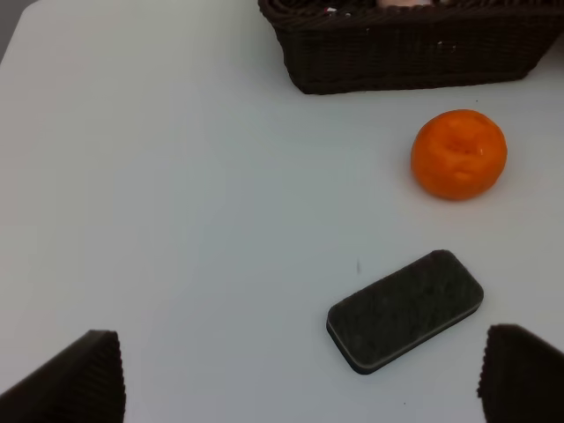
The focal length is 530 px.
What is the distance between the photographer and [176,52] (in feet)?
1.827

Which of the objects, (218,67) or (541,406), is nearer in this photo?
(541,406)

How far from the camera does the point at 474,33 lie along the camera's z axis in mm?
464

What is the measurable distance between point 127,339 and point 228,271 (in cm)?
30.1

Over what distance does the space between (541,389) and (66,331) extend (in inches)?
14.20

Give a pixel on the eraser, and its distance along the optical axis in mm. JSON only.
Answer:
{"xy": [404, 310], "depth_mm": 378}

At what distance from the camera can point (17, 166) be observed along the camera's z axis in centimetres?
47.1

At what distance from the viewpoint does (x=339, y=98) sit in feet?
1.711

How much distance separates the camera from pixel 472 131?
1.406 feet

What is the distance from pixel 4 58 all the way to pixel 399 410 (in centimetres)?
50.2

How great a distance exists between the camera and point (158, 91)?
0.525 m

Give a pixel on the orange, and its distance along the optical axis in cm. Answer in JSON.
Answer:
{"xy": [458, 154], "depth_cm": 42.0}

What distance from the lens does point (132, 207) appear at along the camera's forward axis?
44.7cm

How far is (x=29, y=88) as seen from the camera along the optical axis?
1.723ft

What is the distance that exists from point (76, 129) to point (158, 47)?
13.1cm

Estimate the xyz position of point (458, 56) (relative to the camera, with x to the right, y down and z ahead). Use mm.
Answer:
(156, -144, 490)

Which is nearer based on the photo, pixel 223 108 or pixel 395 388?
pixel 395 388

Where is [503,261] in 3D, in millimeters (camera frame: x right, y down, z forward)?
(169, 36, 420)
